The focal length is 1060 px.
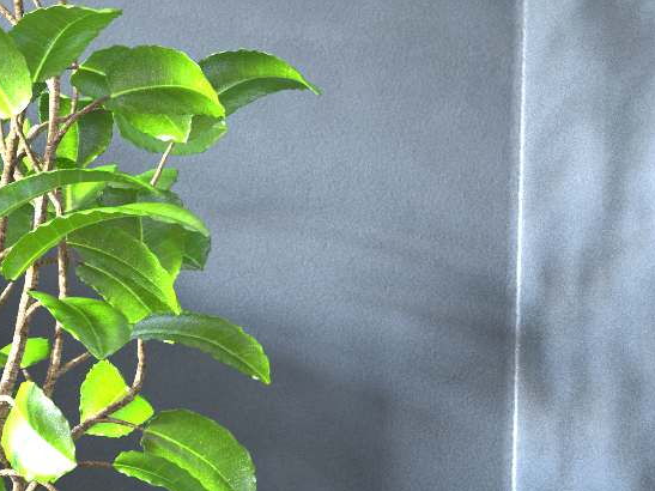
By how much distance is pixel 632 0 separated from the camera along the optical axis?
2.04 metres

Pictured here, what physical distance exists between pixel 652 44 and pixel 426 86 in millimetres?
605

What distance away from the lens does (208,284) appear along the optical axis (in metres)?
2.20

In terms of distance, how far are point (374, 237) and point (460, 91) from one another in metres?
0.41

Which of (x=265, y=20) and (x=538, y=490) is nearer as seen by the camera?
(x=538, y=490)

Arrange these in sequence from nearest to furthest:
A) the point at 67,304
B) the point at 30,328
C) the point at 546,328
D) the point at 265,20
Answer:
the point at 67,304
the point at 30,328
the point at 546,328
the point at 265,20

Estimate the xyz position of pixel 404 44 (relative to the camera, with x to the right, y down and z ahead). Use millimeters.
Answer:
(175, -456, 2437)

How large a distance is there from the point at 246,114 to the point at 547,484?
100 centimetres

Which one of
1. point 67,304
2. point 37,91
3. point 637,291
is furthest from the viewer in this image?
point 637,291

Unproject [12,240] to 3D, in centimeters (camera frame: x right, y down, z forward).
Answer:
(-46, -1, 155)

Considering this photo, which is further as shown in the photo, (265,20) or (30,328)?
(265,20)

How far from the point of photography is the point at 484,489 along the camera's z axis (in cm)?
225

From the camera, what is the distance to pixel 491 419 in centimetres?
229

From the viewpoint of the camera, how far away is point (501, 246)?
2.39m

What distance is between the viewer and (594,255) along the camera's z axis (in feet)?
6.75

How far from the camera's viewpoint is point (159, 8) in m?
2.30

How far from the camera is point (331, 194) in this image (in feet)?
7.58

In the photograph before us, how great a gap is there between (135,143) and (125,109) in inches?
5.9

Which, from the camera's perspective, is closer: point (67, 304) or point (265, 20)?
point (67, 304)

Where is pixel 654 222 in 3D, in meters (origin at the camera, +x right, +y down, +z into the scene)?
(0.57, -0.04, 1.86)

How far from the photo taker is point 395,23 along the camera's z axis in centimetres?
244

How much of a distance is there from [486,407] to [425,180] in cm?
52

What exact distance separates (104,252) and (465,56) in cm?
137
